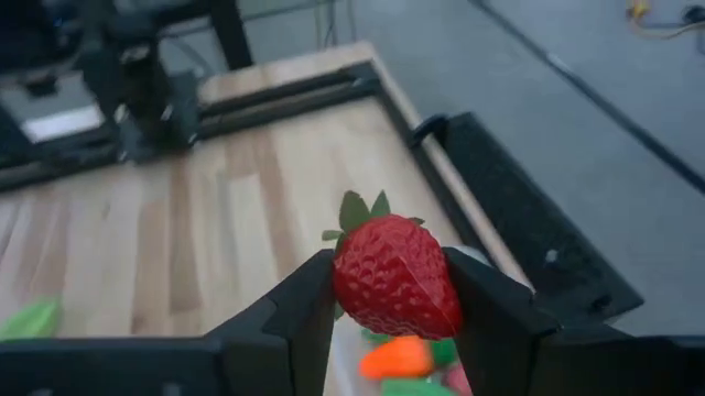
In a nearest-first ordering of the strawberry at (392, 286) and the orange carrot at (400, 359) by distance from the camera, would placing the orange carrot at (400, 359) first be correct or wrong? wrong
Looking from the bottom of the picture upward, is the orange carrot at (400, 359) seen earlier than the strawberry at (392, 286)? yes
